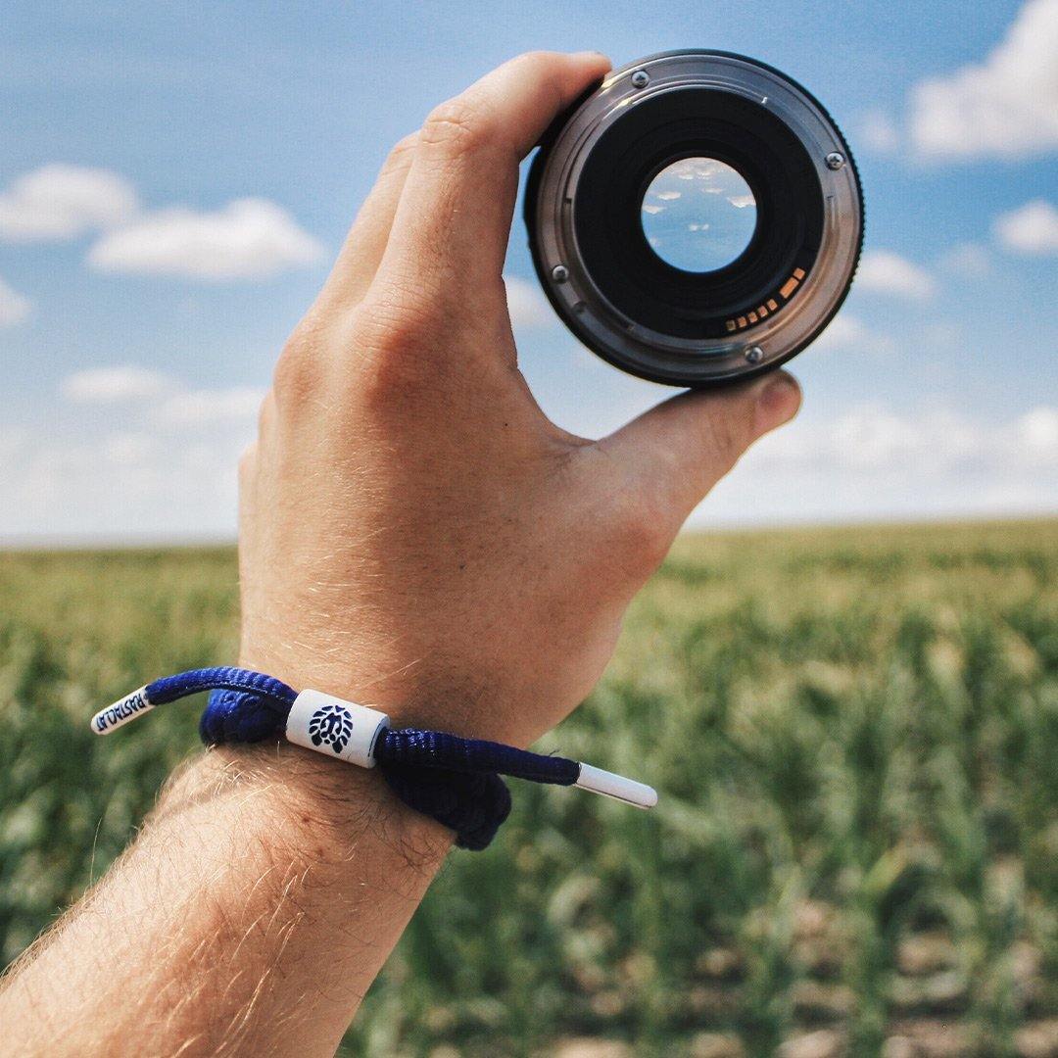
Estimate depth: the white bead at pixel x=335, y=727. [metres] ~0.281 metres
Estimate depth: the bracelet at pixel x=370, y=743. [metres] ~0.279 metres
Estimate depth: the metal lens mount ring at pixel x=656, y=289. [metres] ~0.335 metres
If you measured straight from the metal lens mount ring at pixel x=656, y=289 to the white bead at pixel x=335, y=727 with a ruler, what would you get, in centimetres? ~12.0 centimetres
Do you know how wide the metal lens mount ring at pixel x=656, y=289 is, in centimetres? ~7.1 centimetres
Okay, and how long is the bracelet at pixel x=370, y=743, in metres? ~0.105 metres
